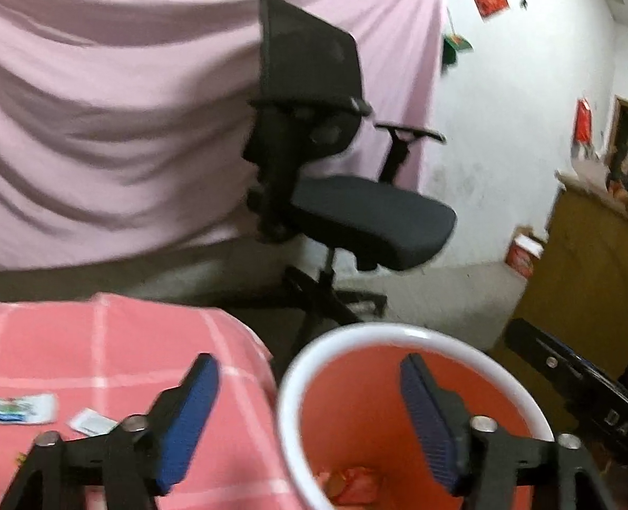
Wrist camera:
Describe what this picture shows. A gripper reaches over a round tub with an orange-red inside, beside a pink checked cloth, with a black office chair and a hanging pink sheet behind.
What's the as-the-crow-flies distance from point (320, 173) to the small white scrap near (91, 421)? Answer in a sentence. Point (320, 173) and the small white scrap near (91, 421) are 97.2 centimeters apart.
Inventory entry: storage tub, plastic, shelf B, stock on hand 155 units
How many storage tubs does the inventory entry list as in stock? The entry lists 155 units in stock.
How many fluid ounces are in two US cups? 16 fluid ounces
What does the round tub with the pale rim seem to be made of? It seems to be made of plastic.
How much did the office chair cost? Can't tell from the photo.
